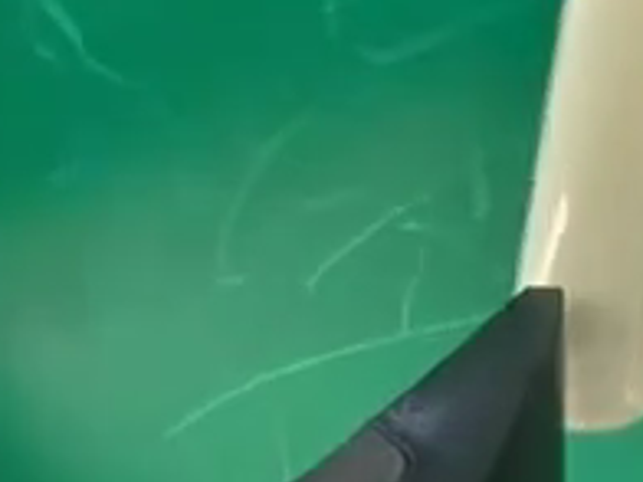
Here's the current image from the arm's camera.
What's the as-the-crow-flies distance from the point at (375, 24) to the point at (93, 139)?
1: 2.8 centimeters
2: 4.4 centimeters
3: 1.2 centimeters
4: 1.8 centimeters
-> 2: 4.4 centimeters
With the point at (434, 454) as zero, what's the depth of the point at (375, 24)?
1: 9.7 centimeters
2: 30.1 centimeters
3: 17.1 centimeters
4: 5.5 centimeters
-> 4: 5.5 centimeters
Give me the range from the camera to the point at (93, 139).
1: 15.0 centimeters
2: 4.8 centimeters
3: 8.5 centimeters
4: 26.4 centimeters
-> 1: 15.0 centimeters
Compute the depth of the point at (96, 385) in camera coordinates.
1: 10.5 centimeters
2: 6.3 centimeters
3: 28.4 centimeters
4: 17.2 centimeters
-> 4: 17.2 centimeters
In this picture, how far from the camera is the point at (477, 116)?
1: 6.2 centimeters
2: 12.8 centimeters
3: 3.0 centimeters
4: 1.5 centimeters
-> 2: 12.8 centimeters
